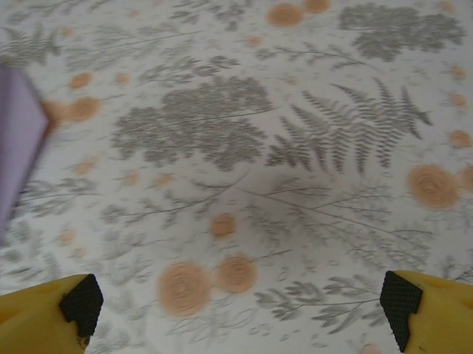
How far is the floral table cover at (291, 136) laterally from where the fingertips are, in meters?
Roughly 0.048 meters to the right.
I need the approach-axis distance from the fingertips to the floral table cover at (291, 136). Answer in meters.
0.185 meters or so.
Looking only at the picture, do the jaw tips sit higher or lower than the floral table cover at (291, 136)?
The jaw tips are lower in the picture.
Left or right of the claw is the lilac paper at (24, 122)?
Left, I think.
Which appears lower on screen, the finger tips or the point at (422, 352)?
In the photo, the point at (422, 352) appears lower than the finger tips.
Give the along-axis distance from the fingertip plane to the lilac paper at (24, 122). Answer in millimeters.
Roughly 213 millimeters ahead of the tips.
